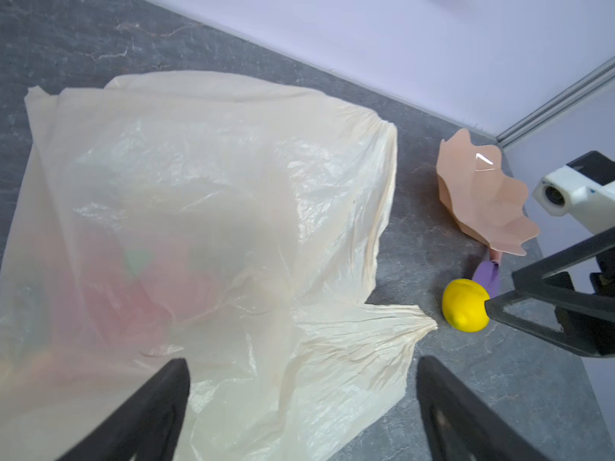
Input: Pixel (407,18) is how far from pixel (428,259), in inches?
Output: 17.0
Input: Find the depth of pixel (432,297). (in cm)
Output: 44.4
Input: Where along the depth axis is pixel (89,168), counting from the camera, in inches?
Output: 6.9
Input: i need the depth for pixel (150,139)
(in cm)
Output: 18.4
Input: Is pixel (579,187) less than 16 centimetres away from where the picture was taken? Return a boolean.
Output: false
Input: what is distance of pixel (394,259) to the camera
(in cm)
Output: 43.8
